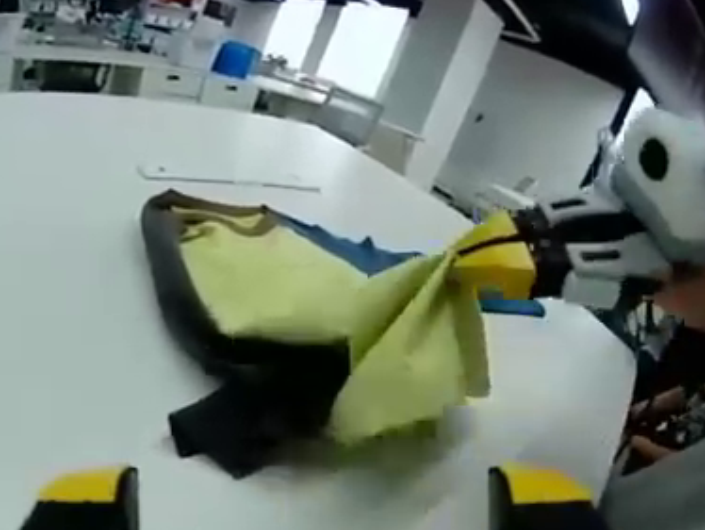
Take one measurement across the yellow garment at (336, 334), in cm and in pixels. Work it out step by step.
Real span ≈ 18.0 cm
Opposite edges: (212, 314), (485, 360)
Span in pixels = √((485 - 212)² + (360 - 314)²) = 277 px
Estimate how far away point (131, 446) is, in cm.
18.1
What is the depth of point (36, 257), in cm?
26.5
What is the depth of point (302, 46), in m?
5.96
